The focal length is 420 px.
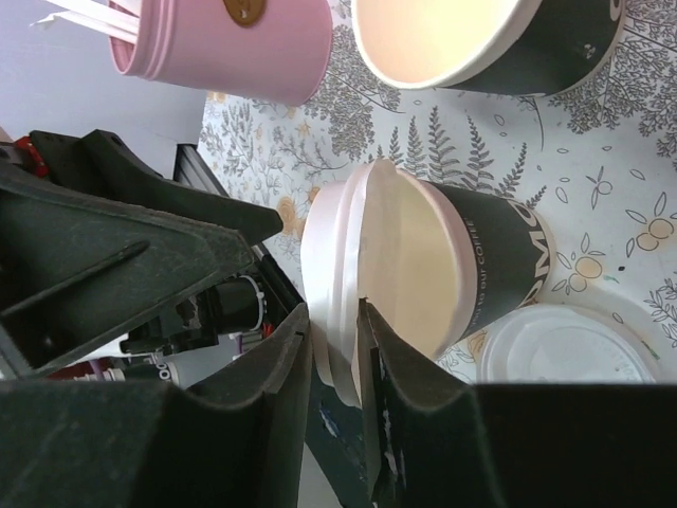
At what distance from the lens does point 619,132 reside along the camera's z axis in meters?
0.201

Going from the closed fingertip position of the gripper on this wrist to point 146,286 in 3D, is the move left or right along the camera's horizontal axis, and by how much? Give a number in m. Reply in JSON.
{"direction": "left", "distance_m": 0.066}

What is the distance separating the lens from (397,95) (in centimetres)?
30.9

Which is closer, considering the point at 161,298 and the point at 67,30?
the point at 161,298

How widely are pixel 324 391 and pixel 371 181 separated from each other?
317 millimetres

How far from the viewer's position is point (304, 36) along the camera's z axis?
1.130ft

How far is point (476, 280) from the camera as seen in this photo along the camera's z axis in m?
0.167

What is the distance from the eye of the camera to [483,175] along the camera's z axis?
260mm

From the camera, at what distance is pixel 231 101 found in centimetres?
52.1

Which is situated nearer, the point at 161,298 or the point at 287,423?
the point at 287,423

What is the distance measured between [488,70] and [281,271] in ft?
1.123

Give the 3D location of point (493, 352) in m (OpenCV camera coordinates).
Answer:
(0.092, 0.056, 0.246)

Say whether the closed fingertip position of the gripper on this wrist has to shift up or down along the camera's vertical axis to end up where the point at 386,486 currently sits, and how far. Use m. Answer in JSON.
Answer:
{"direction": "down", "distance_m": 0.025}

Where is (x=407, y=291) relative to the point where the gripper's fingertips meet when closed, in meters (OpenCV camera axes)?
(0.030, -0.005, 0.025)

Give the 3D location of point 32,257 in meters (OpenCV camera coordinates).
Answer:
(-0.106, 0.000, 0.142)

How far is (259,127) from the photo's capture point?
0.470 m

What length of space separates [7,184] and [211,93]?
1.598 ft

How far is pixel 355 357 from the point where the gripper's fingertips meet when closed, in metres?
0.019

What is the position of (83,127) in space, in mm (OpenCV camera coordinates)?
(-353, -181, 568)

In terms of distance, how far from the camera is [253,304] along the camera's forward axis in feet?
1.522

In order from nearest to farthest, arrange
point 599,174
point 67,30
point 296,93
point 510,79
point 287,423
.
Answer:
point 287,423 → point 510,79 → point 599,174 → point 296,93 → point 67,30

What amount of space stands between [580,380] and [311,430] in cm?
29.6

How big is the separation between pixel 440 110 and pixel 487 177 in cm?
5.9

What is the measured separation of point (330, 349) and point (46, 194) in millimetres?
106

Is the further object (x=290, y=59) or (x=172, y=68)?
(x=290, y=59)

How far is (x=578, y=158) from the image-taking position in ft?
0.709

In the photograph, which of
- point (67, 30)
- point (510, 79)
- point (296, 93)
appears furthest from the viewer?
point (67, 30)
